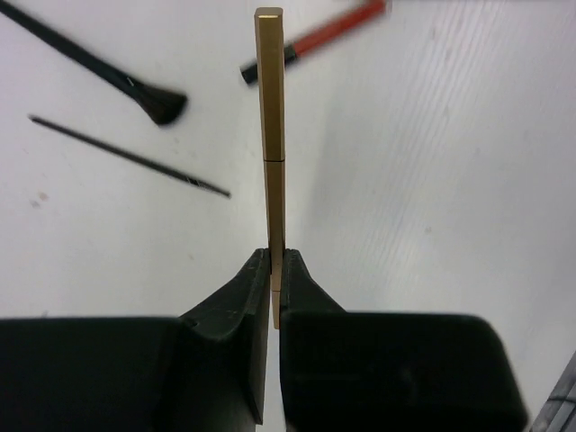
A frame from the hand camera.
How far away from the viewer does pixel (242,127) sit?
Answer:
Roughly 267 mm
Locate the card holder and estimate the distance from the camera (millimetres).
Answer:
I can't see the card holder here.
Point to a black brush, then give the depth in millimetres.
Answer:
(107,77), 263 mm
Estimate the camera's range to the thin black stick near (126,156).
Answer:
Roughly 280 mm
